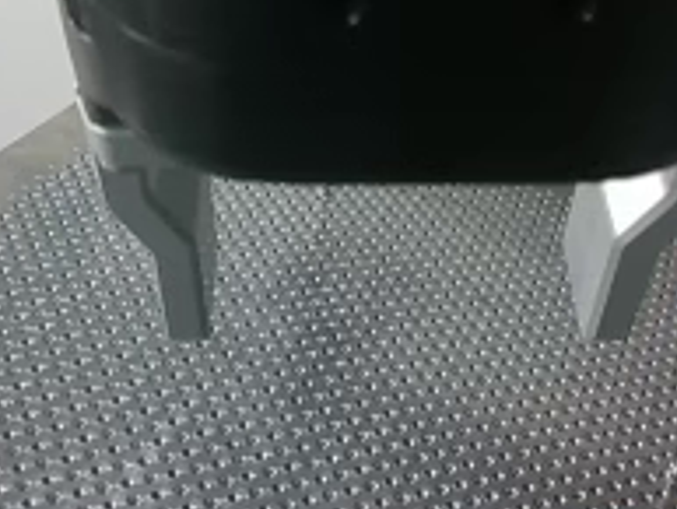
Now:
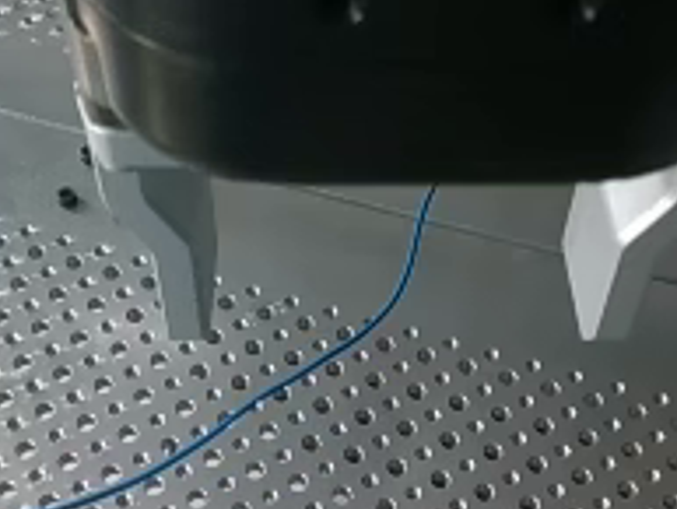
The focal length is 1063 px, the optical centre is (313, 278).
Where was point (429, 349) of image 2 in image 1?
out of view
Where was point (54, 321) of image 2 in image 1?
out of view
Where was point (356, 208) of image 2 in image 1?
out of view
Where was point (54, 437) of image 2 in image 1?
out of view
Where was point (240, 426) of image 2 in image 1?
out of view
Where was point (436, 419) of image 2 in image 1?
out of view
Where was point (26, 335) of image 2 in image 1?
out of view
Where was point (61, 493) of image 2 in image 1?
out of view
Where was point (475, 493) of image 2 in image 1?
out of view
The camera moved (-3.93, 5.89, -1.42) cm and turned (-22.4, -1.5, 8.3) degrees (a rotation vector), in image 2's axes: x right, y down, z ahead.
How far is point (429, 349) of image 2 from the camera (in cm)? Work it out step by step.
Same point in image 1: out of view, so can't triangulate
Depth by eye ~ 50.8 cm
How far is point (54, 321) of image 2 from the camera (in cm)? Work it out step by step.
Same point in image 1: out of view, so can't triangulate
Depth by eye ~ 50.9 cm
